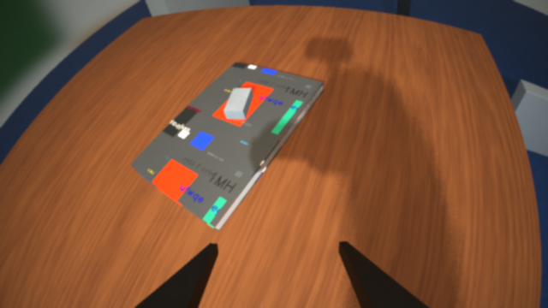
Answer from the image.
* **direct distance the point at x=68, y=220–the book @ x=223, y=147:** 27.0 cm
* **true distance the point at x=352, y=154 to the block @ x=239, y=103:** 15.9 cm
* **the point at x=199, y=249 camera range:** 25.5 cm
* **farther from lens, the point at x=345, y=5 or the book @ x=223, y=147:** The point at x=345, y=5
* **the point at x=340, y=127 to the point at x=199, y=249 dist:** 22.3 cm
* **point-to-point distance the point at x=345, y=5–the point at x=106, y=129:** 258.5 cm
